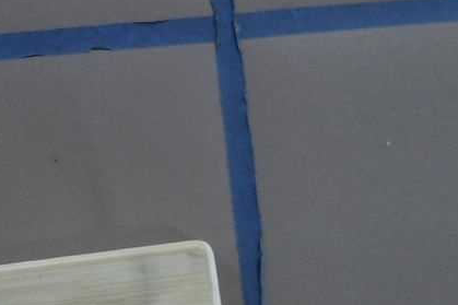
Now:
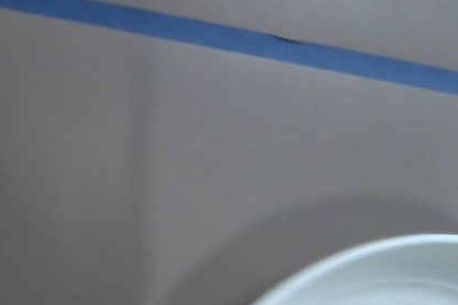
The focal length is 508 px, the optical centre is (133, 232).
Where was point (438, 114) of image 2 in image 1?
out of view
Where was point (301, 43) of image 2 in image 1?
out of view
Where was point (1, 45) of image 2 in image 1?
out of view
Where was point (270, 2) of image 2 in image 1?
out of view
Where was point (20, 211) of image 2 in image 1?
out of view
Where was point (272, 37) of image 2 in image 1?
out of view
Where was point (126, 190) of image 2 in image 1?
out of view
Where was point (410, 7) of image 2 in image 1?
out of view
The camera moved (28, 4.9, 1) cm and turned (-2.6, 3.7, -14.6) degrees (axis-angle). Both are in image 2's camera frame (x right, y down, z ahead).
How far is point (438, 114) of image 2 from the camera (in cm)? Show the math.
In image 1: out of view, so can't triangulate
Depth by eye ≈ 21.2 cm
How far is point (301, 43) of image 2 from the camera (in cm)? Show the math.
In image 1: out of view, so can't triangulate
Depth by eye ≈ 20.6 cm
